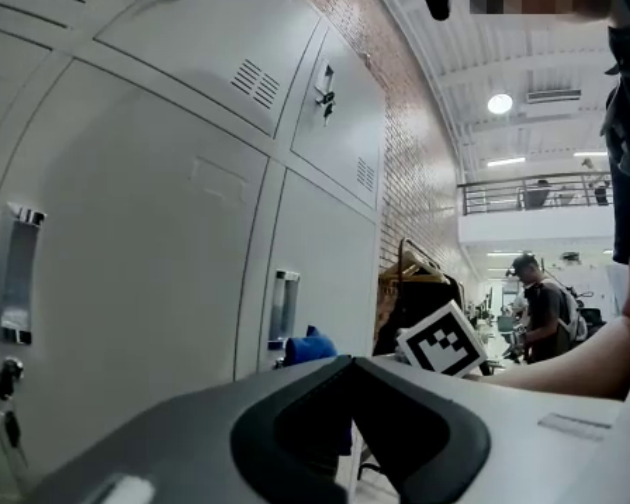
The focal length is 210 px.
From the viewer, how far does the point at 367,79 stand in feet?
1.675

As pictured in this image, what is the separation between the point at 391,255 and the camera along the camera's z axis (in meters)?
1.506

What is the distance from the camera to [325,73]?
371 mm

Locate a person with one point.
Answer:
(542, 306)

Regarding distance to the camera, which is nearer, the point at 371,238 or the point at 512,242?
the point at 371,238

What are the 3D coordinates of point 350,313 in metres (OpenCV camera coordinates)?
(0.067, 0.118, 0.391)

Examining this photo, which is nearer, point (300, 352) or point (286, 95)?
point (300, 352)

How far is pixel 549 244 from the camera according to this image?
269.9 centimetres

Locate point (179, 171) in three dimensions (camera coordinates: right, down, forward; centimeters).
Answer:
(-14.1, -8.2, 19.9)

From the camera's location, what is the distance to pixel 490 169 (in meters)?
3.988

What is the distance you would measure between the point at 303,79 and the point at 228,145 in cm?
21.7

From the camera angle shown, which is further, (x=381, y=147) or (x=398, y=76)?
(x=398, y=76)

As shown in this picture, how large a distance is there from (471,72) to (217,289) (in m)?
5.363

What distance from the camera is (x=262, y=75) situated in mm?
266

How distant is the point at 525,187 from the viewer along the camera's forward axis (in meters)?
3.130

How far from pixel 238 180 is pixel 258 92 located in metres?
0.142

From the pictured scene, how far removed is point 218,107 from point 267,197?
5.07 inches

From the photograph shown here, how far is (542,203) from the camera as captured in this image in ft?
9.519
